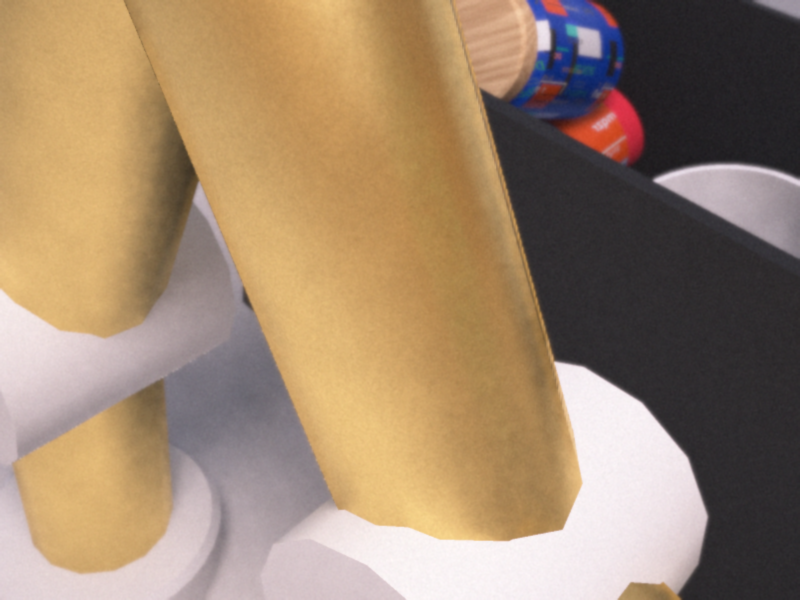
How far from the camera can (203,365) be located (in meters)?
0.51

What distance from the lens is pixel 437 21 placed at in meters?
0.15

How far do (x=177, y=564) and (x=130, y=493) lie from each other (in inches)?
1.99

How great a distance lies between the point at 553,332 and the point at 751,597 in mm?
135

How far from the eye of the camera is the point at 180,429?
1.540 ft

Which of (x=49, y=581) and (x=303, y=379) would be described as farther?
(x=49, y=581)

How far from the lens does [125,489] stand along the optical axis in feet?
1.09

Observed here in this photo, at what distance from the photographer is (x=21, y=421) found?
0.26 metres

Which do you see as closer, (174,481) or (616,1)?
(174,481)

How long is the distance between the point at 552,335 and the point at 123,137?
0.22 m

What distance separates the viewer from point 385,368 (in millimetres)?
162

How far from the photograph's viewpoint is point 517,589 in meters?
0.17

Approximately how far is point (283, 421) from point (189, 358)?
0.596ft

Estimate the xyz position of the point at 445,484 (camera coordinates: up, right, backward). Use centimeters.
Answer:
(-3.9, 1.0, -17.3)

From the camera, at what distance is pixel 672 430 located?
336 mm

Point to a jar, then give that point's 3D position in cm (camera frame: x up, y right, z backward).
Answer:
[543,53], at (12.7, 7.4, -42.6)

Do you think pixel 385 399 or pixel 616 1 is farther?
pixel 616 1

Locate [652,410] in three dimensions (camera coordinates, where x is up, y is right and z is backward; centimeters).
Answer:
(-4.6, 10.4, -34.0)
